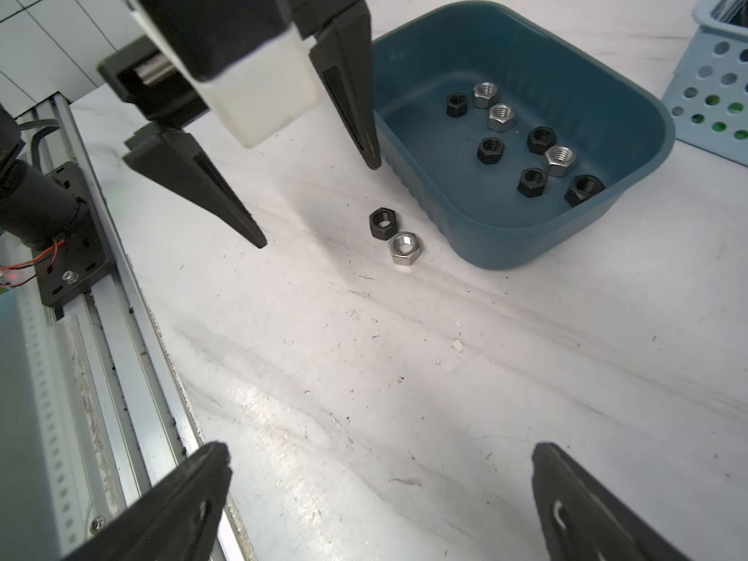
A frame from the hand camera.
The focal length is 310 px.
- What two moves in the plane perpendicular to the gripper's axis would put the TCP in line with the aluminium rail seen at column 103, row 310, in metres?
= left 0.265, down 0.068
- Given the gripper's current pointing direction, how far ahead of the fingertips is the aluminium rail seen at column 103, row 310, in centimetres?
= 19.0
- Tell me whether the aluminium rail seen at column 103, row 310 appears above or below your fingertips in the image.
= above
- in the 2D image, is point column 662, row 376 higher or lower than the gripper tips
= higher
